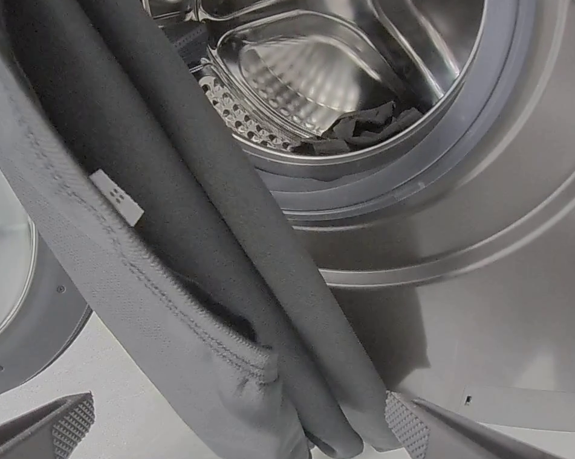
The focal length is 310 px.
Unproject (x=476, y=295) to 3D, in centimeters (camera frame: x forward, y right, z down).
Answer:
(21.9, 14.2, 4.8)

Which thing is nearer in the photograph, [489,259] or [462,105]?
[462,105]

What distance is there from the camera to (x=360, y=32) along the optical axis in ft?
1.28

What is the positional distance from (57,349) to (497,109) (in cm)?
45.0

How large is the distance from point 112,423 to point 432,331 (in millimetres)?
556

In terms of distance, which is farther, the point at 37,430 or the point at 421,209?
the point at 421,209

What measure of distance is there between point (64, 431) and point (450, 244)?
23.2cm

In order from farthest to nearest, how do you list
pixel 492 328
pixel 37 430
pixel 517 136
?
pixel 492 328 → pixel 517 136 → pixel 37 430

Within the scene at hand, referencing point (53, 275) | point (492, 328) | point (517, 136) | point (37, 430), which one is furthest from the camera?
point (53, 275)

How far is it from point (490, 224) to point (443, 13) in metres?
0.31

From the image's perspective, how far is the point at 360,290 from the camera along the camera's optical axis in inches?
10.63

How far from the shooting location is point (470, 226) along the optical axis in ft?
0.64

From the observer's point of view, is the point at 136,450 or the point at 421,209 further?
the point at 136,450

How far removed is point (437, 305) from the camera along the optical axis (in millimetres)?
242

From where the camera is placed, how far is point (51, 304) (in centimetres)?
27.3

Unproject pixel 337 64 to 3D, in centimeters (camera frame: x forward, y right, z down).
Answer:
(45.2, 8.2, -25.0)

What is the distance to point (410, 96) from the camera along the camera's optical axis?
43.5 cm

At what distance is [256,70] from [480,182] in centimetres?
44.9

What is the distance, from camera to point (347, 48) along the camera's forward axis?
422 millimetres

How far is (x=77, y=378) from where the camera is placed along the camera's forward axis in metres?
0.57

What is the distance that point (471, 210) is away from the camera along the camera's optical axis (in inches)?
7.44

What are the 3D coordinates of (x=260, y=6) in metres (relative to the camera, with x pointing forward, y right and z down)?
(0.423, -0.030, -0.343)

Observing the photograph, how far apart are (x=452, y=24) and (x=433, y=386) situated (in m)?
0.43
